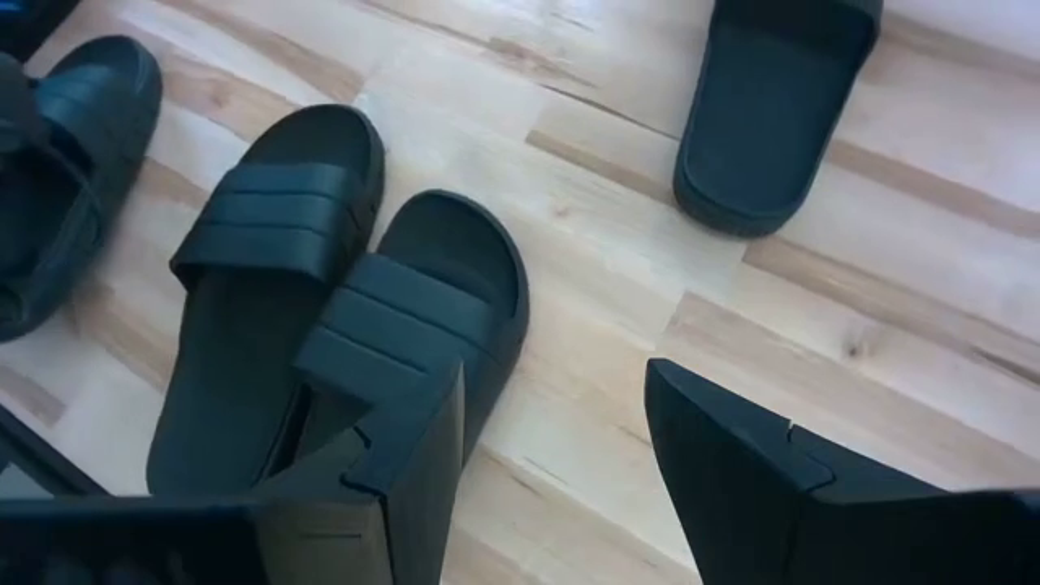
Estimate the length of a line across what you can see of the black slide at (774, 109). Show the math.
True span: about 8.1 cm
Endpoints: (697, 90), (836, 124)
Apparent span = sqrt((836 - 697)^2 + (124 - 90)^2) = 143 px
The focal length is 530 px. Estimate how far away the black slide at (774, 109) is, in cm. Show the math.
Depth = focal length * true span / apparent span = 530 * 8.1 / 143 = 30.0 cm
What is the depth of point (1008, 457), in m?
0.264
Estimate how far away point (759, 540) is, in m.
0.069
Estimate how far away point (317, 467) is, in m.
0.062
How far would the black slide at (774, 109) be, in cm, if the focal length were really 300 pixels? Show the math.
Depth = focal length * true span / apparent span = 300 * 8.1 / 143 = 17.0 cm
